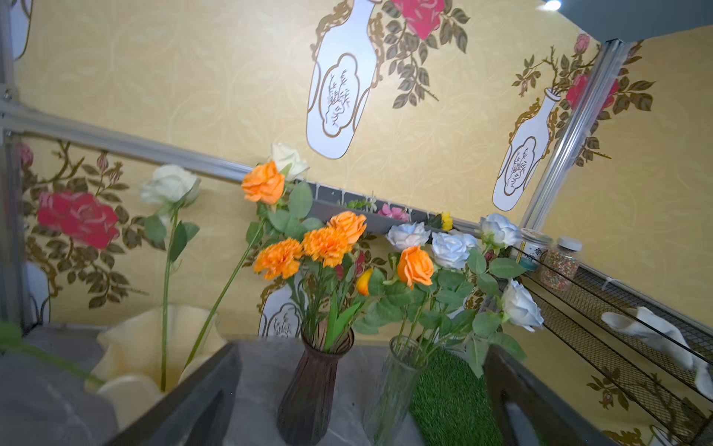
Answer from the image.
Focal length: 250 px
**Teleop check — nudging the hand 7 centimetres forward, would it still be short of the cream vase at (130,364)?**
Yes

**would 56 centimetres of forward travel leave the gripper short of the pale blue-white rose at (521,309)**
No

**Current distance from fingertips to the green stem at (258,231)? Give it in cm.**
38.0

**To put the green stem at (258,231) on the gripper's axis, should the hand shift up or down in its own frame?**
down

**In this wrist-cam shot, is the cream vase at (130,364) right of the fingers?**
No

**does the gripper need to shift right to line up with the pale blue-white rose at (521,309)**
Yes

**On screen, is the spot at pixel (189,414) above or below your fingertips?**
Below

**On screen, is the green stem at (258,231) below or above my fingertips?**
Above

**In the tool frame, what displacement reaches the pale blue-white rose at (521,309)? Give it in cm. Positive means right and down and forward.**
25.8, 21.4, 22.8

